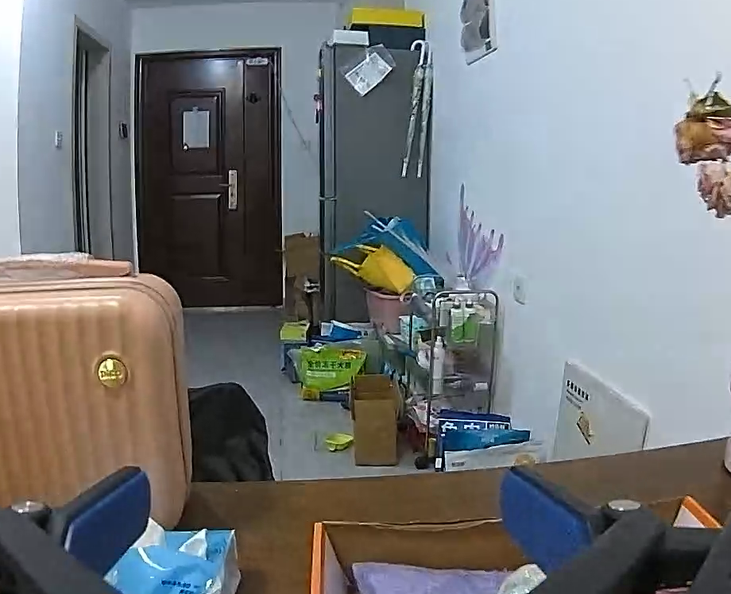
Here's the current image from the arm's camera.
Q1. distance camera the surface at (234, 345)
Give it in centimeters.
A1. It's roughly 374.8 centimeters from the lens.

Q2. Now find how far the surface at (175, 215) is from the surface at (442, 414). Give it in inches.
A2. 124.7 inches or so.

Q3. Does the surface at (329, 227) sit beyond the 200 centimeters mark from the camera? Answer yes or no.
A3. yes

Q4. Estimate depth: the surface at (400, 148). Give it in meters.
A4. Approximately 2.978 meters.

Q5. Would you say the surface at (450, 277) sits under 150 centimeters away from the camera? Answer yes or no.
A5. no

